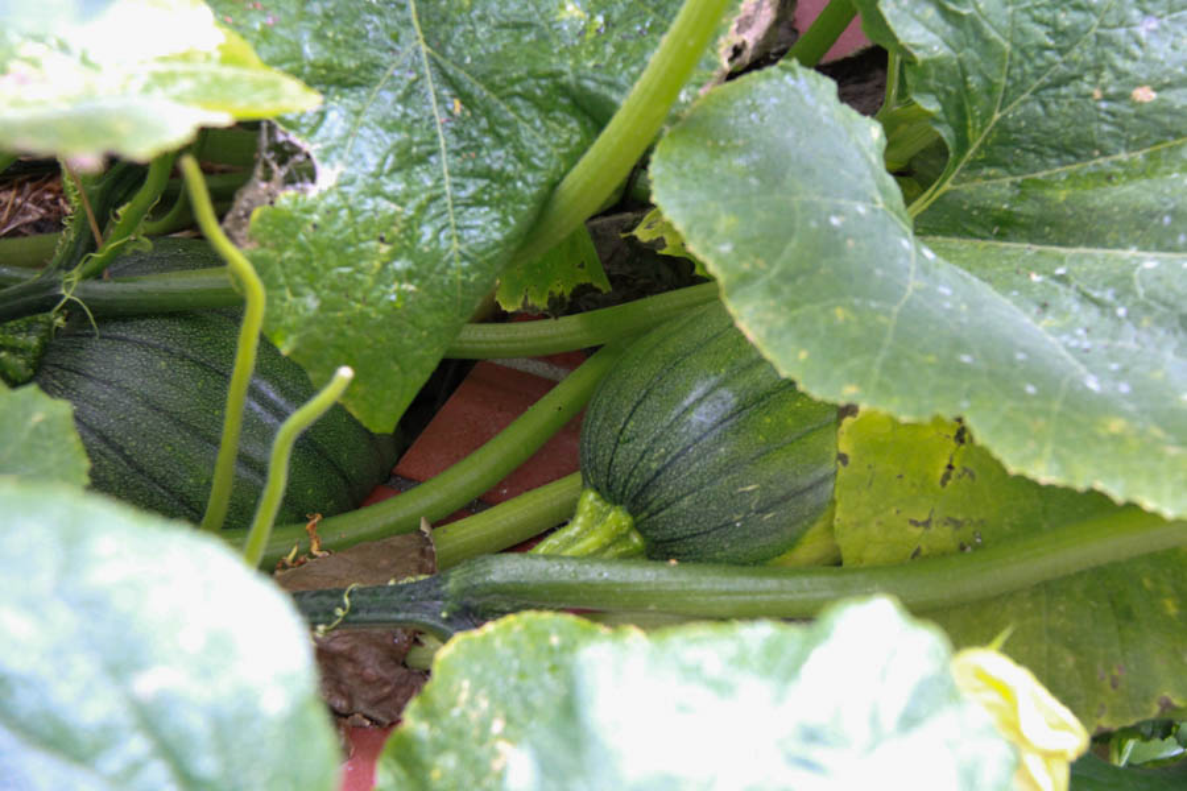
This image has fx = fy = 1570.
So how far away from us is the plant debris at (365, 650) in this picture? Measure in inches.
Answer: ~30 inches
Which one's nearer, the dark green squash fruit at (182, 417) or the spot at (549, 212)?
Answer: the spot at (549, 212)
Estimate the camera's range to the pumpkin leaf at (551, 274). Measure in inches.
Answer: ~34 inches
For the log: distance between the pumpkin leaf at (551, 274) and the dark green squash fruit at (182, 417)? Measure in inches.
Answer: ~8 inches
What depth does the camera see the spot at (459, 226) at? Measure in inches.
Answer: ~26 inches
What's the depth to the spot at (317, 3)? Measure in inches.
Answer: ~26 inches
